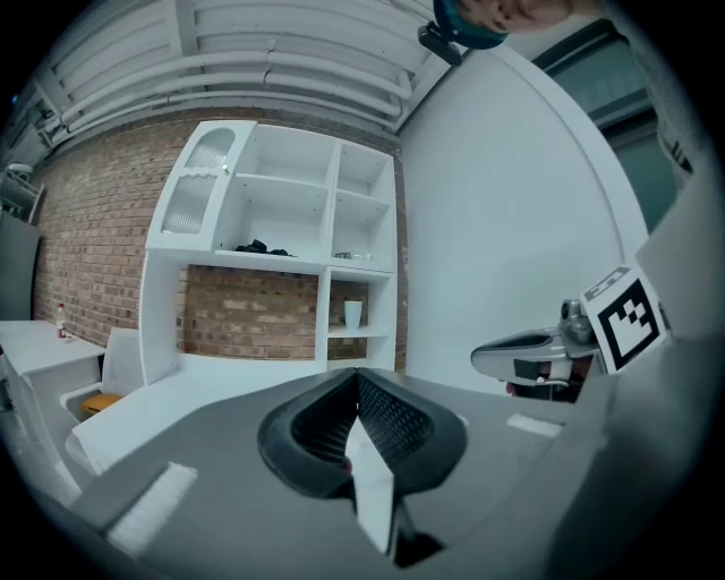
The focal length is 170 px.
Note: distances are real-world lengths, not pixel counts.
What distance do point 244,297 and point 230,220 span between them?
378mm

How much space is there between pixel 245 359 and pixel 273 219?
27.33 inches

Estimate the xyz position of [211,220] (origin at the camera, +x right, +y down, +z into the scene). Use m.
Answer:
(-0.509, -0.232, 0.455)

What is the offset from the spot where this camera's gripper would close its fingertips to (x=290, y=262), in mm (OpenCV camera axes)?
(-259, -147, 482)

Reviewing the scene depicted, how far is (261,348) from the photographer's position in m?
0.769

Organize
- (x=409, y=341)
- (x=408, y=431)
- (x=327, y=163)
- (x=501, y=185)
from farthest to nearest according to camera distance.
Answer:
(x=409, y=341) > (x=327, y=163) > (x=501, y=185) > (x=408, y=431)

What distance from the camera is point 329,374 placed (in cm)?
9.9

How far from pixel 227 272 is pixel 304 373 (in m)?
0.633

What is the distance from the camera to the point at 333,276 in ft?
2.471

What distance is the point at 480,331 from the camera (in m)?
0.645

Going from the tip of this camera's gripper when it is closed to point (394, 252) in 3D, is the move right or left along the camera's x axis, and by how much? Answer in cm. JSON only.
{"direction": "right", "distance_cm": 14.5}

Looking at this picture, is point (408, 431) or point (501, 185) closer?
point (408, 431)

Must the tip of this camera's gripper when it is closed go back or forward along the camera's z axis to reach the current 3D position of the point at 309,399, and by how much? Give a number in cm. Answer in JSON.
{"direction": "back", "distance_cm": 4.1}

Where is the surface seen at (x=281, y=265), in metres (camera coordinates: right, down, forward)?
(-0.312, -0.089, 0.644)

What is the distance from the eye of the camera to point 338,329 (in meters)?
0.711

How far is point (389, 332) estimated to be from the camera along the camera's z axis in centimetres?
69.3

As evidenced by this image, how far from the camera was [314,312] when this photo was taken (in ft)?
2.920

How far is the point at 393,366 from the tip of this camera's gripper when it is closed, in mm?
649

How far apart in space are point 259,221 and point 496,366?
3.186 feet

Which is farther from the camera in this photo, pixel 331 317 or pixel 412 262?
pixel 412 262

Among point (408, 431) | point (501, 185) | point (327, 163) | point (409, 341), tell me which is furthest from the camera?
point (409, 341)

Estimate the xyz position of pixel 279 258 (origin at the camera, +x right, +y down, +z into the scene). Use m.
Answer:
(-0.276, -0.100, 0.552)

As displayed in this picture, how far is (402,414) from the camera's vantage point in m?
0.066

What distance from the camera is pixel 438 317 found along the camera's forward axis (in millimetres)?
877

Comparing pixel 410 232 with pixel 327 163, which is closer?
pixel 327 163

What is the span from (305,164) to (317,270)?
0.646m

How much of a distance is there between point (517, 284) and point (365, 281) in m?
0.674
